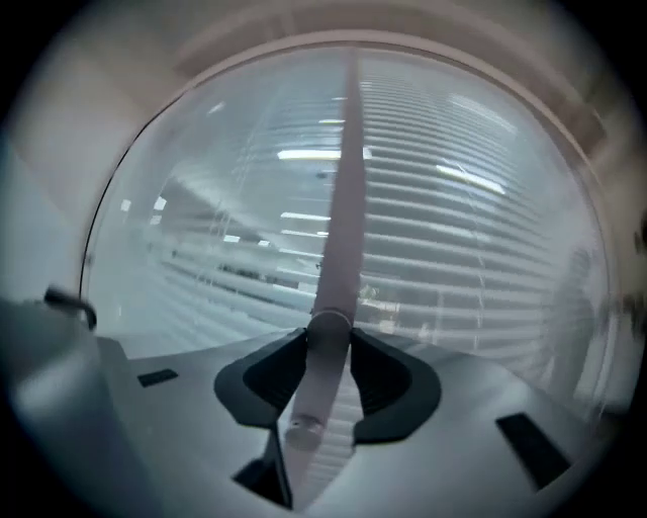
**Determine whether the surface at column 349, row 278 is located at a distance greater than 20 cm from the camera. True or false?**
False

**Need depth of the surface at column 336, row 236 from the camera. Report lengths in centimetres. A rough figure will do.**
12

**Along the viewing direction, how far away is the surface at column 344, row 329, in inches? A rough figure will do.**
4

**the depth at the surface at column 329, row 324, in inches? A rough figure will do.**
4

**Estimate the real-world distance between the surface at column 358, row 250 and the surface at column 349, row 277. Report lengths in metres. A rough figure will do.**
0.02

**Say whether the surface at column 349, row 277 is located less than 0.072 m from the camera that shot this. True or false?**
False

